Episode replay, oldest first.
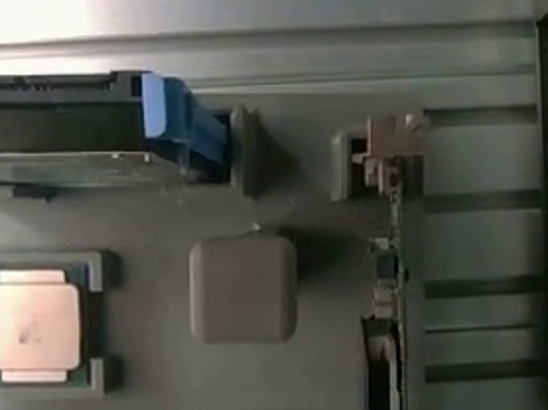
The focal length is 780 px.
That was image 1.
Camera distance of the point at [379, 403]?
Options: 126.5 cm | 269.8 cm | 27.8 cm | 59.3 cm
27.8 cm
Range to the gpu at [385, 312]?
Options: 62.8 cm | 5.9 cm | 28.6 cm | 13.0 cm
28.6 cm
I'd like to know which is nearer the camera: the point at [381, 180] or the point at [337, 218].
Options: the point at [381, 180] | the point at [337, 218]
the point at [381, 180]
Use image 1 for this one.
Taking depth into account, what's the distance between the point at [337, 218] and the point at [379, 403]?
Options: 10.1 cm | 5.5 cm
10.1 cm
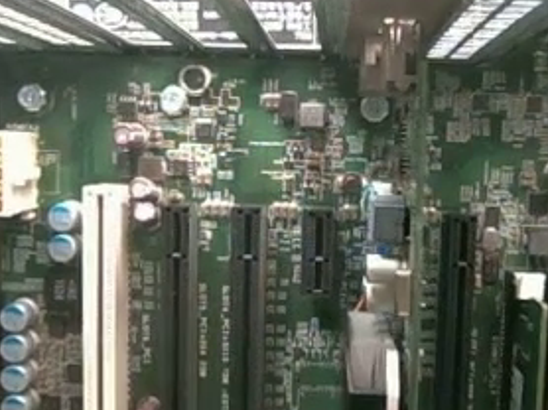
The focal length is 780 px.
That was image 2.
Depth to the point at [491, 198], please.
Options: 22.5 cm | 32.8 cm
22.5 cm
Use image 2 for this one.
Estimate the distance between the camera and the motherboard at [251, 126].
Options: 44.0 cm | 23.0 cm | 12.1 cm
23.0 cm
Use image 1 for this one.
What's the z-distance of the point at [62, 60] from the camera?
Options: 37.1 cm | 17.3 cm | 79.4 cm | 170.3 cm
37.1 cm
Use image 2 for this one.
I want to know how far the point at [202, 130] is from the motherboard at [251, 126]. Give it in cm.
1.4 cm
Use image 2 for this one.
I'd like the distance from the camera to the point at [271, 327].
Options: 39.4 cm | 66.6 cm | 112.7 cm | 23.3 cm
23.3 cm
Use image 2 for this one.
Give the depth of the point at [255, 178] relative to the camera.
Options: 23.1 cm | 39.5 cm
23.1 cm
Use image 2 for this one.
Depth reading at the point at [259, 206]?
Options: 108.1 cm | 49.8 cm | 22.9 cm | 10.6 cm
22.9 cm
